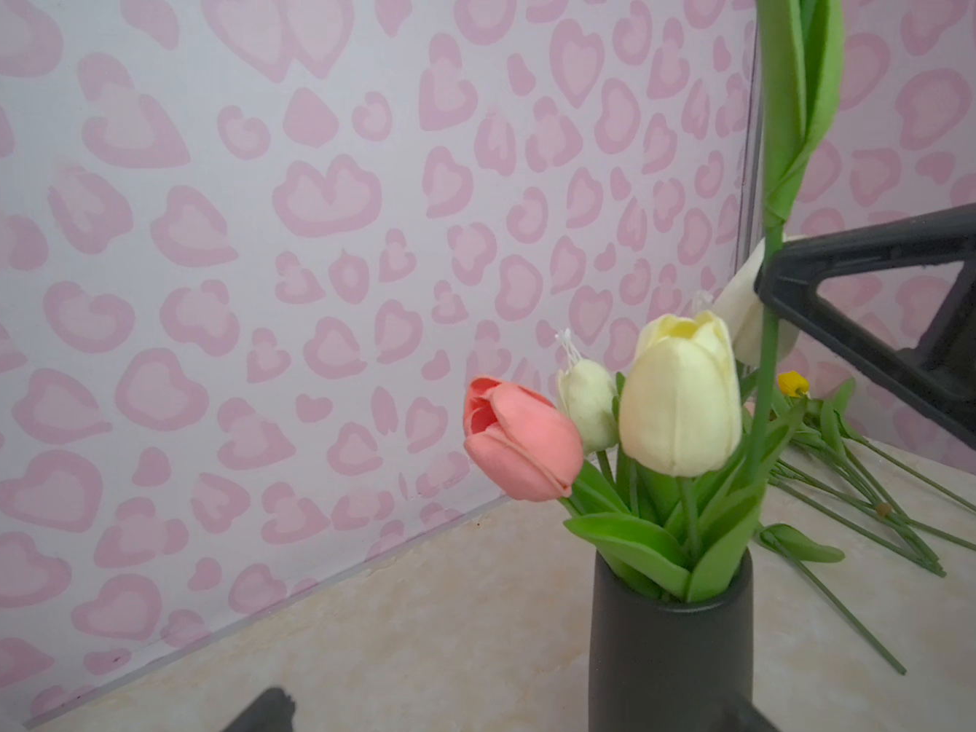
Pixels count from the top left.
1. Which way, left or right, should the robot turn its wrist to bring the dark vase to the middle of the picture?
[A] left
[B] right
B
2. If this image were displayed normally, would the dark vase show up on the right or left half?
[A] right
[B] left
A
